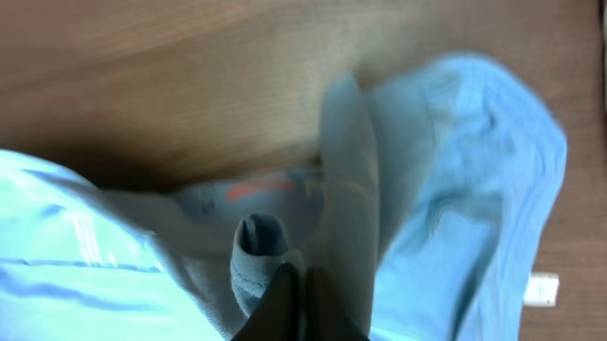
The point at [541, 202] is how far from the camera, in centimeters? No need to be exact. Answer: 23 cm
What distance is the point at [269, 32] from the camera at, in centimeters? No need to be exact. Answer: 24 cm
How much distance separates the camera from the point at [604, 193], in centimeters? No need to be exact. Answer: 23 cm
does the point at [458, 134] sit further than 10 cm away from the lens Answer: Yes
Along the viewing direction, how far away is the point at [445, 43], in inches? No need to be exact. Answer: 9 in
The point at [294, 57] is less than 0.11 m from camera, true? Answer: No
